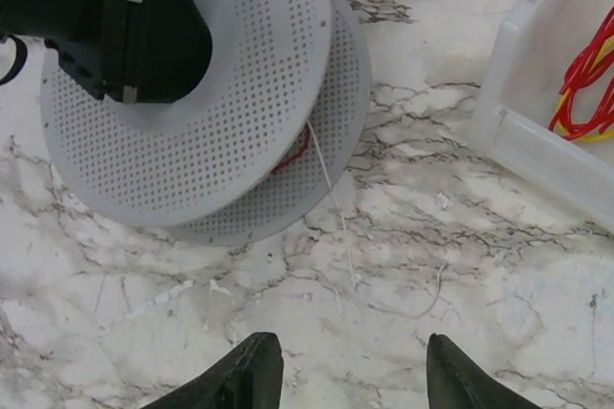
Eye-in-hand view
**If you cut the picture in two and binned the half with the spool at (x=214, y=112), which half, left or right, did you bin?**
left

**Bucketing x into two bins where bin 0 is the right half, which does the part of the tray at (x=573, y=173) fall in, column 0 or column 1?**
column 0

**Someone directly behind the camera, looking where it looks, wants to face the tray at (x=573, y=173). Should they turn left or right?**
right

**If this photo were placed immediately to the left of another photo, would the spool at (x=214, y=112) be closer to the join than to this photo's outer edge?**
no

